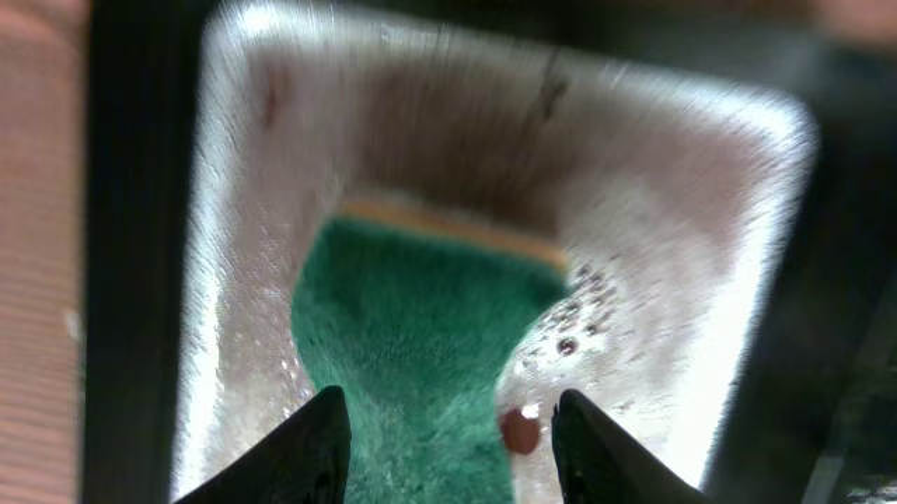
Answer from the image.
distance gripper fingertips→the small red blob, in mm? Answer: 62 millimeters
